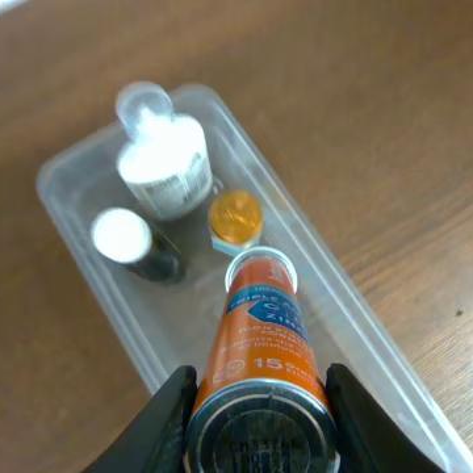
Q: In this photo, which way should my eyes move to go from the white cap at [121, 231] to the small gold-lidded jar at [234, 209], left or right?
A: right
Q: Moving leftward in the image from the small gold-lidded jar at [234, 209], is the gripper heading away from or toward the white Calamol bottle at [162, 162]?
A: toward
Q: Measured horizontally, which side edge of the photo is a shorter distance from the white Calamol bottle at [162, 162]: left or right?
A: left
